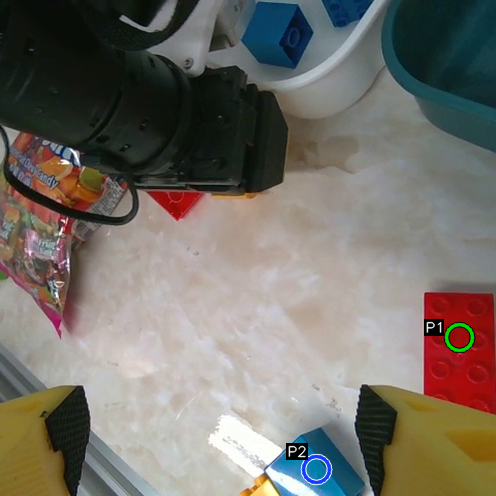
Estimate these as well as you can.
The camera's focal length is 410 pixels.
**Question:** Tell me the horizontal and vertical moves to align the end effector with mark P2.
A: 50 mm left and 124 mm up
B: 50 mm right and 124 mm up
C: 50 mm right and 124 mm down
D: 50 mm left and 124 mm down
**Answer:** C: 50 mm right and 124 mm down

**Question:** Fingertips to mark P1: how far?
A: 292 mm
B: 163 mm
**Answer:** B: 163 mm

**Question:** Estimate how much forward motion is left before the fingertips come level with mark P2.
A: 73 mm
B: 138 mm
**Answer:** A: 73 mm

